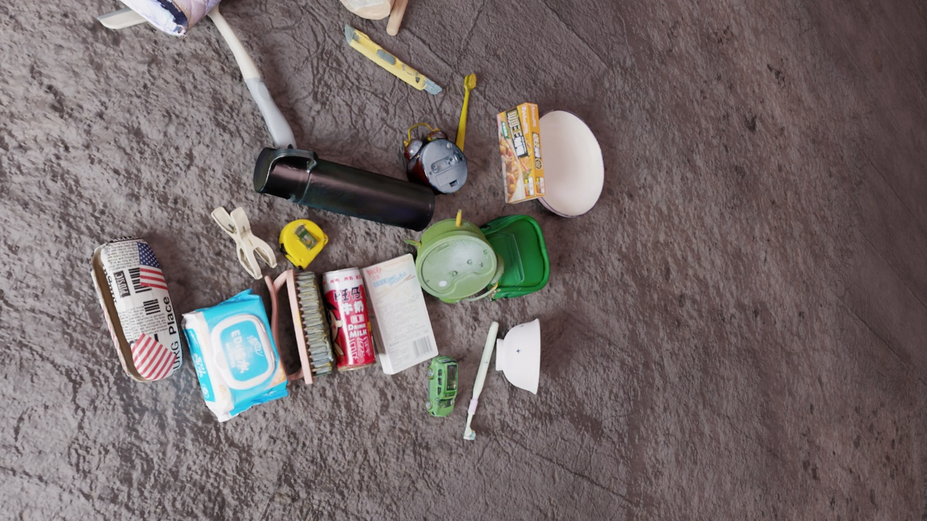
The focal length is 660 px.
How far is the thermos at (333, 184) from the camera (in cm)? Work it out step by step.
Edges: (255, 164), (433, 214)
Real span across the view: about 24.7 cm
Span in the image = sqrt((433 - 255)^2 + (214 - 164)^2) = 185 px
Depth = focal length * real span / span in the image = 660 * 24.7 / 185 = 88.1 cm
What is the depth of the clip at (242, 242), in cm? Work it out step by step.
Edges: (213, 209), (262, 277)
Real span across the view: about 10.3 cm
Span in the image = sqrt((262 - 213)^2 + (277 - 209)^2) = 84 px
Depth = focal length * real span / span in the image = 660 * 10.3 / 84 = 80.9 cm
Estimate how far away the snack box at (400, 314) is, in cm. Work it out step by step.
Edges: (384, 261), (412, 366)
Real span across the view: about 15.6 cm
Span in the image = sqrt((412 - 384)^2 + (366 - 261)^2) = 109 px
Depth = focal length * real span / span in the image = 660 * 15.6 / 109 = 94.5 cm
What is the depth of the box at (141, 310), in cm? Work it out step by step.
Edges: (116, 239), (159, 380)
Real span across the view: about 16.2 cm
Span in the image = sqrt((159 - 116)^2 + (380 - 239)^2) = 147 px
Depth = focal length * real span / span in the image = 660 * 16.2 / 147 = 72.7 cm
